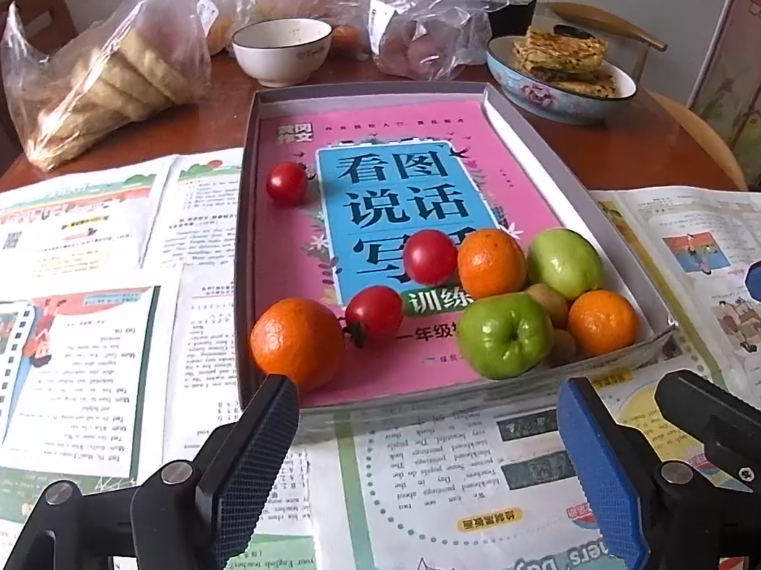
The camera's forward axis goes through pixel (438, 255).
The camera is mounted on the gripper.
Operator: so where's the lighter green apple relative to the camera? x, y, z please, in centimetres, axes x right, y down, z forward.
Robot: 7.3, -0.2, 23.9
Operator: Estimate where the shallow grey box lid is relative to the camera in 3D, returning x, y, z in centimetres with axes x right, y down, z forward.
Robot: 10.7, -4.8, 29.5
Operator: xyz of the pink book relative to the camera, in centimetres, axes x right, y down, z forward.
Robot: -4.1, -10.8, 36.8
